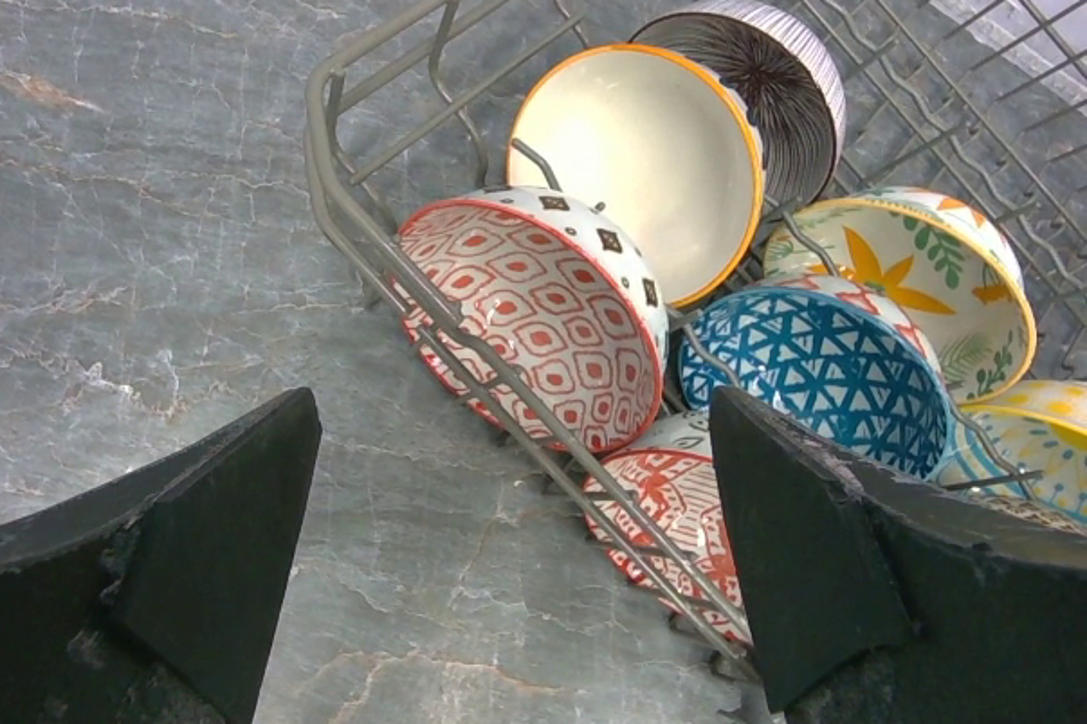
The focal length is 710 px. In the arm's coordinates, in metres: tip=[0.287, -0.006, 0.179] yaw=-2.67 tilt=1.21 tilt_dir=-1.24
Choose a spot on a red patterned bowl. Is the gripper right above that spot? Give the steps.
Red patterned bowl: pixel (548, 280)
Where the gripper would land: (377, 471)
Offset right in the picture ≈ 0.052 m
Offset up in the picture ≈ 0.069 m
Picture right, in the arm's axes = (cos(yaw), sin(yaw)) = (cos(-2.67), sin(-2.67)) = (-0.891, -0.454)
Picture up, in the arm's axes = (-sin(yaw), cos(yaw)) = (0.454, -0.891)
Move = offset right × picture right + offset up × picture up = 0.052 × (-0.891, -0.454) + 0.069 × (0.454, -0.891) = (-0.015, -0.085) m
New position = tip + move = (0.287, -0.006) + (-0.015, -0.085) = (0.272, -0.091) m
Distance to move = √((-0.015)² + (-0.085)²) = 0.086 m
Lined up (within 0.02 m)? 0.086 ≥ 0.02, so no
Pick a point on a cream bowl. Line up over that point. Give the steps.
Cream bowl: pixel (640, 134)
Where the gripper would land: (377, 471)
Offset right in the picture ≈ 0.088 m
Offset up in the picture ≈ 0.133 m
Picture right, in the arm's axes = (cos(yaw), sin(yaw)) = (cos(-2.67), sin(-2.67)) = (-0.891, -0.454)
Picture up, in the arm's axes = (-sin(yaw), cos(yaw)) = (0.454, -0.891)
Move = offset right × picture right + offset up × picture up = 0.088 × (-0.891, -0.454) + 0.133 × (0.454, -0.891) = (-0.018, -0.158) m
New position = tip + move = (0.287, -0.006) + (-0.018, -0.158) = (0.269, -0.164) m
Distance to move = √((-0.018)² + (-0.158)²) = 0.159 m
Lined up before the move (within 0.02 m)? 0.159 ≥ 0.02, so no
